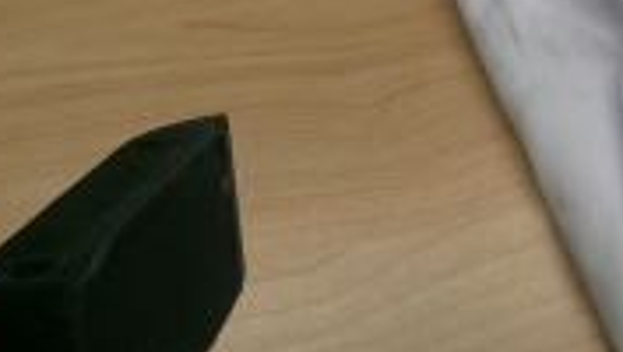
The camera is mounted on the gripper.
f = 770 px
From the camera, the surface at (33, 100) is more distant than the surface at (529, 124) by 1.4 in.
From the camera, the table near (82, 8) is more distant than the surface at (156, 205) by 7.5 in.
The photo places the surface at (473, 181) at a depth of 8.7 in.
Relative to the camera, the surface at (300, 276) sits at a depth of 8.3 in.
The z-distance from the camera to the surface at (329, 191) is 8.8 in.
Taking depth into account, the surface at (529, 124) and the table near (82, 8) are 6.1 in apart.
